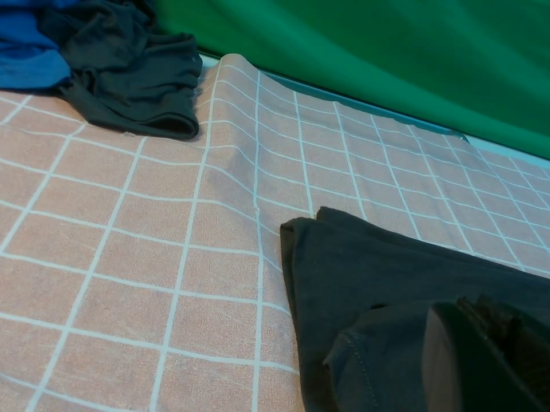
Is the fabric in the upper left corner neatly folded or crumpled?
Crumpled in a loose pile

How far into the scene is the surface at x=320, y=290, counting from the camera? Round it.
It's roughly 33 centimeters from the lens.

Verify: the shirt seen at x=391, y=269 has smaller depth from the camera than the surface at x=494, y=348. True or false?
False.

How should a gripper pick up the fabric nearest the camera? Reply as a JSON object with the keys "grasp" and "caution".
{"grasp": "pinch a raised fold or edge of the dark fabric and lift slowly", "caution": "avoid pinching the grid-patterned cloth underneath"}

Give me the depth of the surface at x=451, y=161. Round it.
I'd say 59 centimeters.

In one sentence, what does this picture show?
A surface covered with a pinkish cloth with a white grid pattern holds a dark piece of fabric at the lower right and a crumpled pile of dark and blue fabric at the upper left, with a green backdrop behind.

